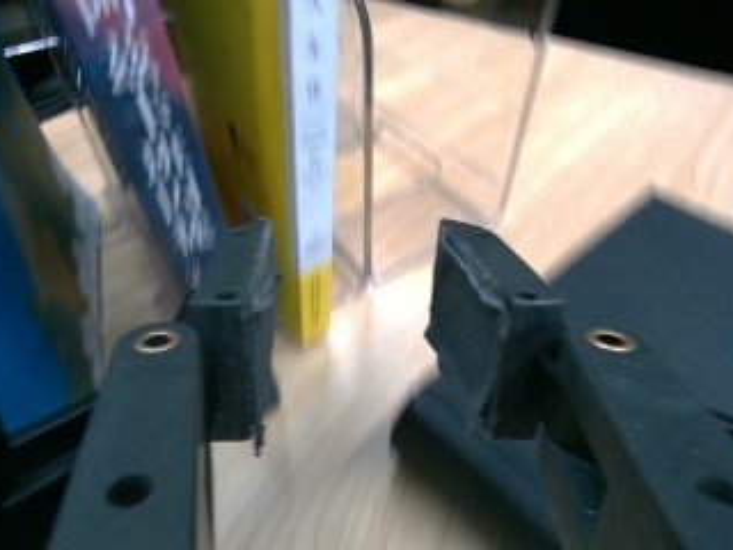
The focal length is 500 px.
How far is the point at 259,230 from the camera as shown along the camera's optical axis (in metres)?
0.102

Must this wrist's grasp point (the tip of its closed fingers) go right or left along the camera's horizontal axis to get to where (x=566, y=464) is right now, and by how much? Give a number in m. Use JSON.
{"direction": "right", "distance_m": 0.029}

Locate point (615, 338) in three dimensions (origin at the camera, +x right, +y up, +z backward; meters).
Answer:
(0.037, -0.009, -0.077)

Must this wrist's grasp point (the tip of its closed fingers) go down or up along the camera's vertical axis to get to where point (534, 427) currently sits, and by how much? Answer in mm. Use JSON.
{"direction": "down", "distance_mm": 19}

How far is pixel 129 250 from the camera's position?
23.6 centimetres

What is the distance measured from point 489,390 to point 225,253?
53 mm

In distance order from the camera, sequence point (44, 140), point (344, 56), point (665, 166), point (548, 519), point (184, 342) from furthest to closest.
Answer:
1. point (665, 166)
2. point (44, 140)
3. point (344, 56)
4. point (548, 519)
5. point (184, 342)

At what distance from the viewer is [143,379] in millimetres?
62

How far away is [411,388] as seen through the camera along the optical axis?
18.8 centimetres

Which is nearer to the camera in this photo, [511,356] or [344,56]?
[511,356]

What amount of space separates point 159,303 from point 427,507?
0.138 m

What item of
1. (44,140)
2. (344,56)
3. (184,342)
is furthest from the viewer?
(44,140)

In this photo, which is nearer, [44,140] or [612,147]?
[44,140]

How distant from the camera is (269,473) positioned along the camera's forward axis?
16.3 cm

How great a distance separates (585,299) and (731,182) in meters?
0.178

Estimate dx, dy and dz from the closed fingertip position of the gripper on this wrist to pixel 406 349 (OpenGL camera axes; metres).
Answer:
(0.015, -0.023, -0.087)

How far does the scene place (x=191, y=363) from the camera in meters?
0.066

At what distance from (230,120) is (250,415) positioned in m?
0.115

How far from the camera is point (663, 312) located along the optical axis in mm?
167

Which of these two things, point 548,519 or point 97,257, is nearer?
point 548,519

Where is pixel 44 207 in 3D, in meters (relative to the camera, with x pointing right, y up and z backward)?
(-0.127, 0.027, -0.184)

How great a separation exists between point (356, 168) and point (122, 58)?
0.110 metres

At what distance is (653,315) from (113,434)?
0.165 meters

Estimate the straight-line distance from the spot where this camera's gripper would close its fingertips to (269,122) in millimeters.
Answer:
60

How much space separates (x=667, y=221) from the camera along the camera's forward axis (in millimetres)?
199

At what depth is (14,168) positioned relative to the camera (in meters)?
0.164

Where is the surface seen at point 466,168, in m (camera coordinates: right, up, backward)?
(0.056, 0.061, -0.288)
